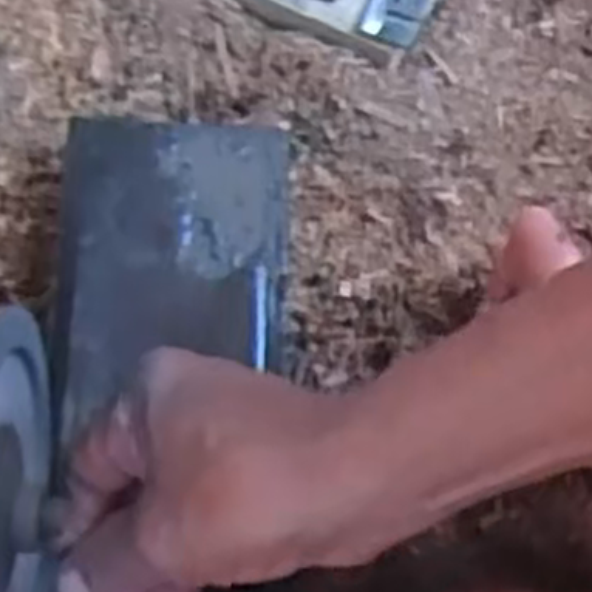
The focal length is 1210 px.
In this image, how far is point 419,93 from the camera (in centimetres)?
60.1

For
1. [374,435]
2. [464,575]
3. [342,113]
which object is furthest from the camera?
[342,113]

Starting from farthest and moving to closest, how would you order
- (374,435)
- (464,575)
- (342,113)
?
(342,113), (464,575), (374,435)

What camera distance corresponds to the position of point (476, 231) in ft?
1.876

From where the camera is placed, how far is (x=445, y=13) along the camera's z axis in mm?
629

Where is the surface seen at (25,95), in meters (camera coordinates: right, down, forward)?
(-0.133, -0.099, 0.602)

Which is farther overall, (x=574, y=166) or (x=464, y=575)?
(x=574, y=166)

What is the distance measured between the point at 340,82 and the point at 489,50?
8.8cm

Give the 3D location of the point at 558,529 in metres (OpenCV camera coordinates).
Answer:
(0.109, 0.097, 0.506)

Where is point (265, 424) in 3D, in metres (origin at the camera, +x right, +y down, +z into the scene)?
(-0.009, 0.039, 0.380)

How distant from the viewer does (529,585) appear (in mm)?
503

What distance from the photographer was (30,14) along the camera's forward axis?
24.42 inches

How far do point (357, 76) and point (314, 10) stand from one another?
41 mm

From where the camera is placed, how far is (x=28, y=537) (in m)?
0.374

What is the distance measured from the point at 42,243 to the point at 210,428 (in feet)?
0.706

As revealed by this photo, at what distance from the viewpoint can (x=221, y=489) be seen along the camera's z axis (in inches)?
14.68

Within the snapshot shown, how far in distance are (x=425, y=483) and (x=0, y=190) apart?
0.940ft

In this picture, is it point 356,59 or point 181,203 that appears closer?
point 181,203

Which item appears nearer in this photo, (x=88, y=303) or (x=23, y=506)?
(x=23, y=506)

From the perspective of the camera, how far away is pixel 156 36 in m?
0.604

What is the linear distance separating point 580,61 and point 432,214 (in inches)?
5.05

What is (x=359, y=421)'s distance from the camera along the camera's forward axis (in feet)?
1.214

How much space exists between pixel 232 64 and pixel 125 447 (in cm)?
24.5
